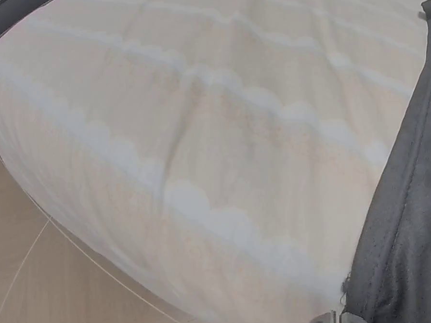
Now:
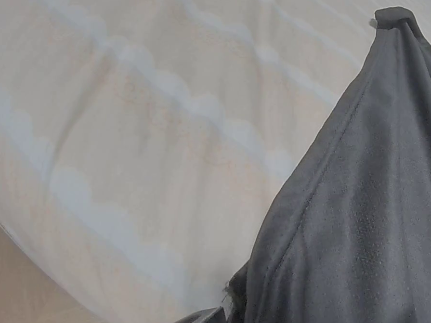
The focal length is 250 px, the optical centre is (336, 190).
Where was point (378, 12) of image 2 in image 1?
[424, 4]
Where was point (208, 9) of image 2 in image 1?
[273, 30]
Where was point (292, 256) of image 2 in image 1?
[404, 238]
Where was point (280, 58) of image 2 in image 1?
[351, 62]
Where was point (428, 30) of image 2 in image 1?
out of view
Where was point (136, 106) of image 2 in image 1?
[235, 120]
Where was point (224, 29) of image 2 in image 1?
[294, 44]
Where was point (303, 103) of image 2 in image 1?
[383, 97]
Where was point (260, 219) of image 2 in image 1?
[372, 205]
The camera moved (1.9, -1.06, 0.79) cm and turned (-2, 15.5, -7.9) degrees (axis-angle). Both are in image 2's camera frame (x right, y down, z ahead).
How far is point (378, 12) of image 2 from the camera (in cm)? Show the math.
Match in image 1: (424, 4)
Lens distortion: too large to triangulate
Estimated depth: about 28.3 cm
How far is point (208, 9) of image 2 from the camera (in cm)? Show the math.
Match in image 1: (273, 30)
Lens distortion: too large to triangulate
Estimated depth: about 15.8 cm
